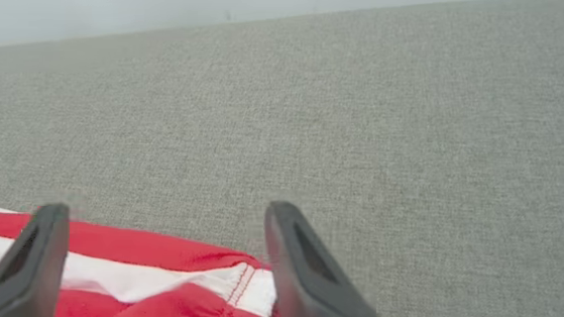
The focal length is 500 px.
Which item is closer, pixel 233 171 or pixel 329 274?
pixel 329 274

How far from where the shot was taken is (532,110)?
27.2 cm

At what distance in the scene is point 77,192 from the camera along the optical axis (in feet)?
0.84

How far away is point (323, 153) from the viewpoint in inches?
10.26

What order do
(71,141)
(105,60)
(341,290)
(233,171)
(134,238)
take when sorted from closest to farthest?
(341,290)
(134,238)
(233,171)
(71,141)
(105,60)

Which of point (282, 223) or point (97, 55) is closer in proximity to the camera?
point (282, 223)

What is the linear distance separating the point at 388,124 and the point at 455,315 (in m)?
0.11

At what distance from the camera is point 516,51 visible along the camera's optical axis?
12.56 inches

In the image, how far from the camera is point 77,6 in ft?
1.97

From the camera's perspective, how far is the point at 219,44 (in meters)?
0.38

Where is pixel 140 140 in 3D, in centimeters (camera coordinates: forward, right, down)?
(28.7, -8.4, -1.1)

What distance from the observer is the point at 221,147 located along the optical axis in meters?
0.27

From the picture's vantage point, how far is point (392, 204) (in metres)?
0.23

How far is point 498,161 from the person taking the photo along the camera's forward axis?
247 millimetres

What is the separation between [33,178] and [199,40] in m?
0.18

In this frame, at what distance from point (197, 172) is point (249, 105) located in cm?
6.1

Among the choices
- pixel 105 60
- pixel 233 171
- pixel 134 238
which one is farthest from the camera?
pixel 105 60

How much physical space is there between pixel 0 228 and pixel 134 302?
3.61 inches

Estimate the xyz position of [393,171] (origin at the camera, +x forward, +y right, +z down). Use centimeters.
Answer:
(24.8, 5.1, 0.6)

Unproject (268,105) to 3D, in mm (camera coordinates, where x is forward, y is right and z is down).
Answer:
(298, -8, -31)

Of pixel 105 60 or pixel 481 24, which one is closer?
pixel 481 24

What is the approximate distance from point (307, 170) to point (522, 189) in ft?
0.30

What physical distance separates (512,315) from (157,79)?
25.2 cm
